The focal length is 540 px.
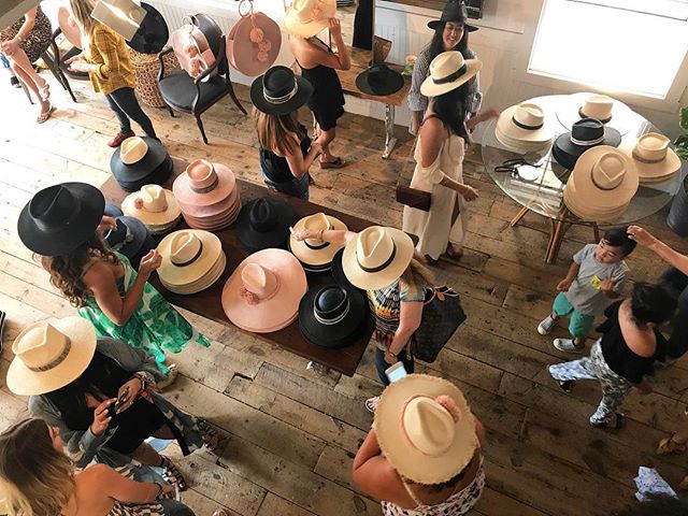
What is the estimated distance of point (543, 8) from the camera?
3.59m

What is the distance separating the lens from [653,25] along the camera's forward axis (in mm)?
3605

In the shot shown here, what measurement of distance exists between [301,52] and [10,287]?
286 cm

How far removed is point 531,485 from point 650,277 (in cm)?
178

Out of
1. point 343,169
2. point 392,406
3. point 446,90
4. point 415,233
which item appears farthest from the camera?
point 343,169

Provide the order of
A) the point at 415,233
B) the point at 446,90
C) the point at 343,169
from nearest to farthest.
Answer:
the point at 446,90 → the point at 415,233 → the point at 343,169

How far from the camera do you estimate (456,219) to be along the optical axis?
3639 millimetres

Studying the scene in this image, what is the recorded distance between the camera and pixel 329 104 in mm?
4039

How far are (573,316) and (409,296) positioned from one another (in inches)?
55.6

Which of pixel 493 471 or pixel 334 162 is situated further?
pixel 334 162

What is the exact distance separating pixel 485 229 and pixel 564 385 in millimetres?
1356

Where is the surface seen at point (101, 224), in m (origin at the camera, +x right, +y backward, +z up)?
(-1.24, -2.74, 0.17)

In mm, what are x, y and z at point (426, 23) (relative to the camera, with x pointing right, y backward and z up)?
(610, -3979, 1743)

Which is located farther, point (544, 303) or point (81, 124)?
point (81, 124)

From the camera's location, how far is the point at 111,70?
420 centimetres

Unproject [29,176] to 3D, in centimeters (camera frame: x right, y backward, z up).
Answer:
(-285, -485, 73)

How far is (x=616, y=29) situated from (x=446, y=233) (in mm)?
1871

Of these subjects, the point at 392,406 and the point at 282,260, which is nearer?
the point at 392,406

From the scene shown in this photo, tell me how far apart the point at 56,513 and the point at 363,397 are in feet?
6.33

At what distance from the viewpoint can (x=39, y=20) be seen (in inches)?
190

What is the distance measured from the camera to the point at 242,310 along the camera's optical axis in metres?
2.78

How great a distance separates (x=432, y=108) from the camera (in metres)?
2.94

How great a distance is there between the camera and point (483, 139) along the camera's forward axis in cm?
347
